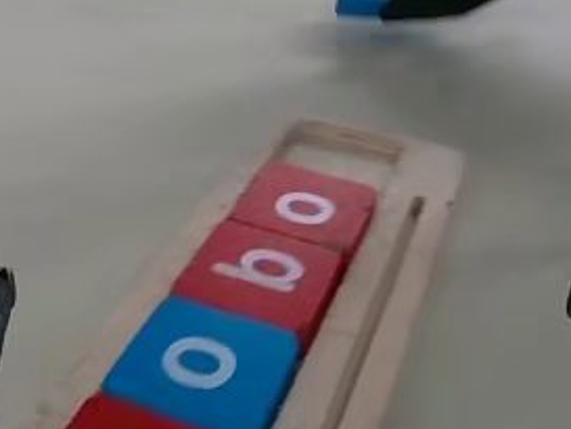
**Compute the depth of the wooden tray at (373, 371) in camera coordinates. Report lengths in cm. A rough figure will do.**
The camera is 16 cm from the wooden tray at (373, 371).

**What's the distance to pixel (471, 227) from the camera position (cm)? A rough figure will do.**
Looks like 21 cm.

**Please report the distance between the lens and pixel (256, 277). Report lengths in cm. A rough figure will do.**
It's about 17 cm away.

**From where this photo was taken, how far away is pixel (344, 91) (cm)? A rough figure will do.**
Approximately 27 cm.

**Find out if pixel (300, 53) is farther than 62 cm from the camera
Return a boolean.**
False

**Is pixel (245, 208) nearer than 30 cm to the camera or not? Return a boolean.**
True

